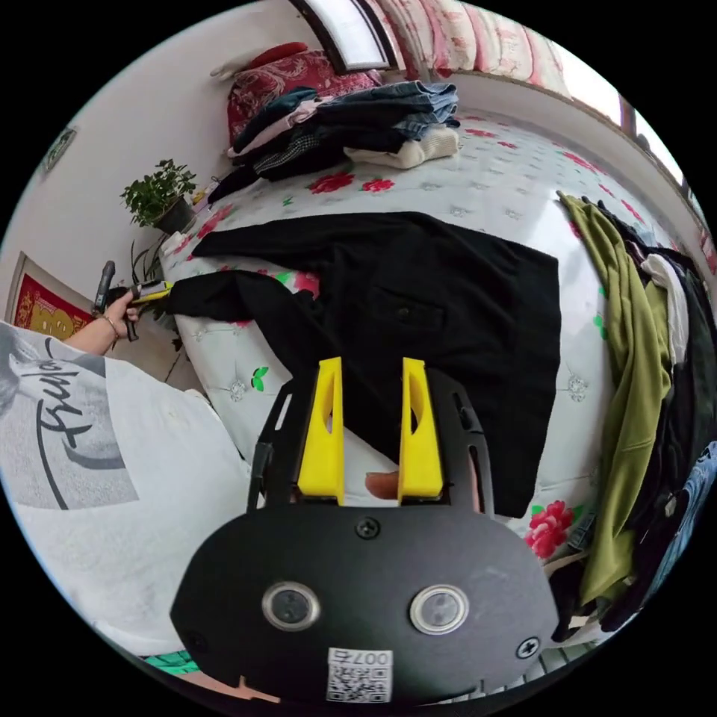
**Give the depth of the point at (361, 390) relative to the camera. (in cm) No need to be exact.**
Around 22 centimeters.

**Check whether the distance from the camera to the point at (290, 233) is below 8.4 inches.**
Nope.

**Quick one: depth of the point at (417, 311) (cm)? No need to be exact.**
It's roughly 24 centimeters from the lens.

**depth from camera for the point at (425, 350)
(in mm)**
Estimated at 220 millimeters.

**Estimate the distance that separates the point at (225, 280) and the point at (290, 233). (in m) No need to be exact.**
Estimated: 0.16 meters.

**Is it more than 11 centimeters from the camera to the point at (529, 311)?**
Yep.

